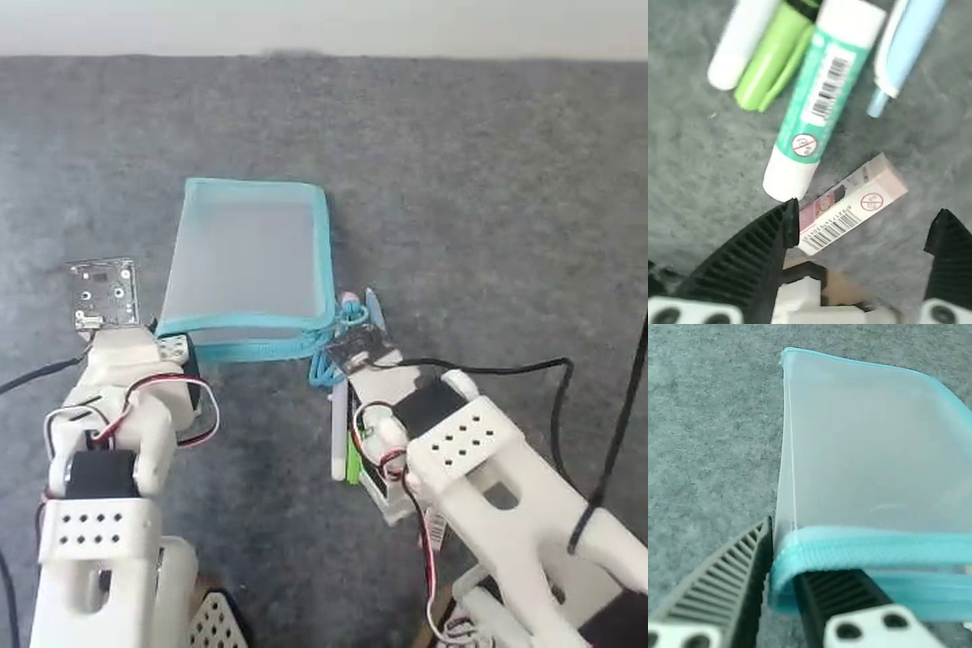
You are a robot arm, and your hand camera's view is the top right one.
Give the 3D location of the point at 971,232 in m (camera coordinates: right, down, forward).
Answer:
(0.083, 0.036, 0.153)

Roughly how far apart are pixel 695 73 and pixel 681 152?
1.49 inches

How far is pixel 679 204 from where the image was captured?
0.156m

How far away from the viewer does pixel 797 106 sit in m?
0.112

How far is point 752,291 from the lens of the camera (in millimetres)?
84

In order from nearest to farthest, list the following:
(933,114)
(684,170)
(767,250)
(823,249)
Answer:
1. (767,250)
2. (933,114)
3. (684,170)
4. (823,249)

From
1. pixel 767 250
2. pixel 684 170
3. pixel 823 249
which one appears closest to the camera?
pixel 767 250

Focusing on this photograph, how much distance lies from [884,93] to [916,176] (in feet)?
0.150

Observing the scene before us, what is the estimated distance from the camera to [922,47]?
110 mm

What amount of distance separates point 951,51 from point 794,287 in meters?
0.145

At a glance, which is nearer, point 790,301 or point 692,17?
point 692,17

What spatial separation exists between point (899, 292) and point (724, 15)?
0.562ft

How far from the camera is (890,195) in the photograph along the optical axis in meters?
0.127

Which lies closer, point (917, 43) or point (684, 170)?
point (917, 43)

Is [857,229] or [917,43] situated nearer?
[917,43]

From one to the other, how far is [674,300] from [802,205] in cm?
8.2

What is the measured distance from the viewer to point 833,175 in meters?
0.141

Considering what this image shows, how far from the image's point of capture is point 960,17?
0.342 feet

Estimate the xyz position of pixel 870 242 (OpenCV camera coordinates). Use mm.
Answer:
(32, 43, 161)

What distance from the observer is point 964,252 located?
3.78 inches

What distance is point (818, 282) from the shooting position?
7.09 inches

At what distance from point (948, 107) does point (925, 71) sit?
1.8 centimetres

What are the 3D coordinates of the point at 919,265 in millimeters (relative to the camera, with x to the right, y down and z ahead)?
(61, 57, 167)
